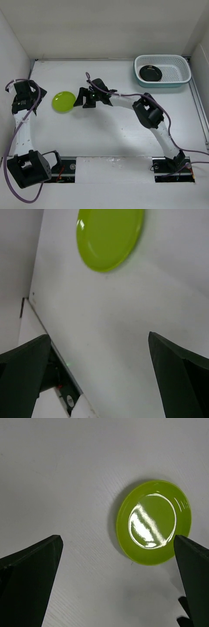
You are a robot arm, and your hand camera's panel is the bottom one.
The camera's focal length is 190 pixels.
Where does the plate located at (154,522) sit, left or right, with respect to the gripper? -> Right
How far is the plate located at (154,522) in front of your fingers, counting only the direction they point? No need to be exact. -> 5 inches
